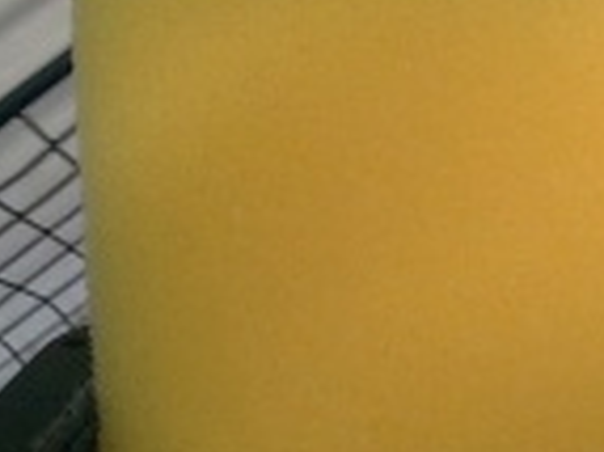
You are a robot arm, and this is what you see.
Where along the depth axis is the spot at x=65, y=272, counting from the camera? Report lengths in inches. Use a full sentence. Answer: In this image, the depth of the spot at x=65, y=272 is roughly 8.1 in.
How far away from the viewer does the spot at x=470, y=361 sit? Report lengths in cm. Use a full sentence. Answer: The camera is separated from the spot at x=470, y=361 by 7.2 cm.
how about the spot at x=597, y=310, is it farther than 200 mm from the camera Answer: No
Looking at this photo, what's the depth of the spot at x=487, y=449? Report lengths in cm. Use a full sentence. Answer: In this image, the depth of the spot at x=487, y=449 is roughly 7.1 cm.
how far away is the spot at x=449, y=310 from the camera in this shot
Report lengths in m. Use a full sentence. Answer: The depth of the spot at x=449, y=310 is 0.073 m.
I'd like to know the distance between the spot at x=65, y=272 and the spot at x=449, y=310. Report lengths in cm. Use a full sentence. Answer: Measured in 3D, the distance from the spot at x=65, y=272 to the spot at x=449, y=310 is 14.7 cm.
